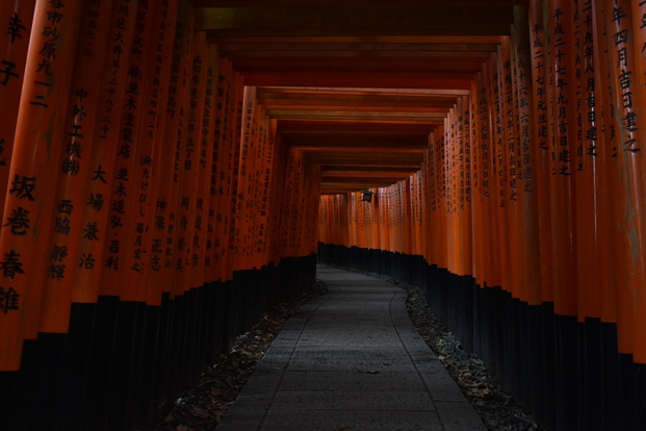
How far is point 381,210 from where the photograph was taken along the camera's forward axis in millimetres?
17498

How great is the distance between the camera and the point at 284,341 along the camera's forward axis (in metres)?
6.69

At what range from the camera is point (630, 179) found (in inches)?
89.3

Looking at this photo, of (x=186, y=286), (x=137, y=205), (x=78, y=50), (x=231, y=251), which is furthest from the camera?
(x=231, y=251)

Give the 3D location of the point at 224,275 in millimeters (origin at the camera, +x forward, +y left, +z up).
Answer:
(6172, 1150, -699)

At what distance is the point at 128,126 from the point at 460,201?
4.55 meters

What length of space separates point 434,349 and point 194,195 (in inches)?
149

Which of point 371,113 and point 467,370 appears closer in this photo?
point 467,370

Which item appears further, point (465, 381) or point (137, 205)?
point (465, 381)

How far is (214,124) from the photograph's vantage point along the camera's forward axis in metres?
5.30

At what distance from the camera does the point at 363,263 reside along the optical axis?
2056 centimetres

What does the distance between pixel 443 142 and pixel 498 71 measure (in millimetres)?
3332

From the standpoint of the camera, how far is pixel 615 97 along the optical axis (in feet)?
7.89

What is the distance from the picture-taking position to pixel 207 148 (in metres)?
5.08

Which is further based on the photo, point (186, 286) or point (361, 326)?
point (361, 326)

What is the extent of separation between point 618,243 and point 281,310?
7.71 m

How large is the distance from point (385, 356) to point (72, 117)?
4.29 metres

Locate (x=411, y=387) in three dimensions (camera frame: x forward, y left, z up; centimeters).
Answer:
(467, -80, -155)

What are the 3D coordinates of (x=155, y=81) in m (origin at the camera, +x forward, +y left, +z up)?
(3.63, 1.14, 0.91)

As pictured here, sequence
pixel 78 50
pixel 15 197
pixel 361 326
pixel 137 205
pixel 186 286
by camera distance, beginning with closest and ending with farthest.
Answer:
pixel 15 197 → pixel 78 50 → pixel 137 205 → pixel 186 286 → pixel 361 326

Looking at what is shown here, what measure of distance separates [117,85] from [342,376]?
11.1 ft

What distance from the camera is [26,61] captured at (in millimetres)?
2335

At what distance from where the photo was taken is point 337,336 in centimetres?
712
